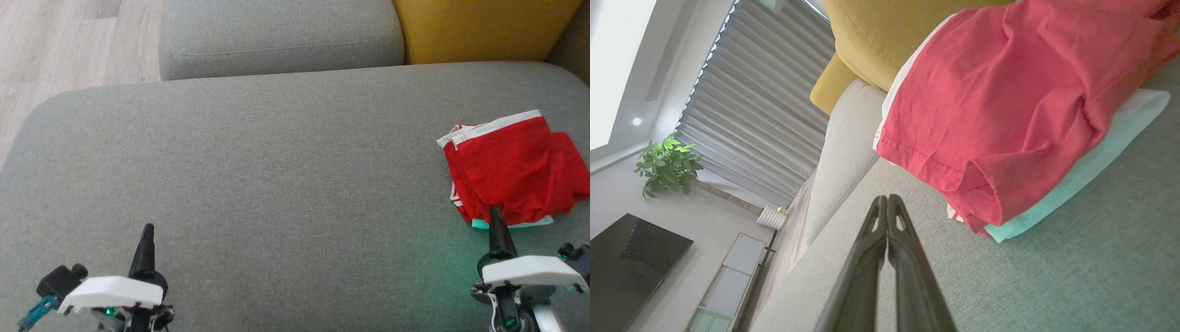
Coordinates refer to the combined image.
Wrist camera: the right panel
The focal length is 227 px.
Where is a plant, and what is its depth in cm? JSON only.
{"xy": [666, 164], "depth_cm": 278.6}
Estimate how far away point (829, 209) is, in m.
0.694
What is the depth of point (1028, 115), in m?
0.136
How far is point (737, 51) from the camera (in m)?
3.103
